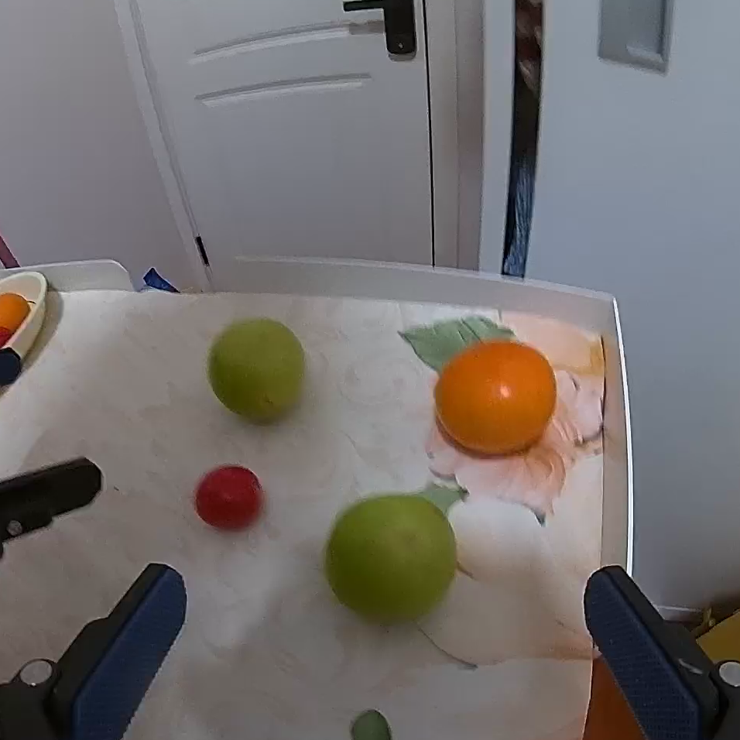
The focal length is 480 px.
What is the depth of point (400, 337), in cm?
29.2
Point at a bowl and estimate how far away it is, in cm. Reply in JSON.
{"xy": [32, 327], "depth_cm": 31.8}
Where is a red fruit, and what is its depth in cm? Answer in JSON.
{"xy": [227, 497], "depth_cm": 20.3}
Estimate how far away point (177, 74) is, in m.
0.890
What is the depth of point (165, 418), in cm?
26.8
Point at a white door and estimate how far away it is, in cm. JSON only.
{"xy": [296, 102], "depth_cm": 93.0}
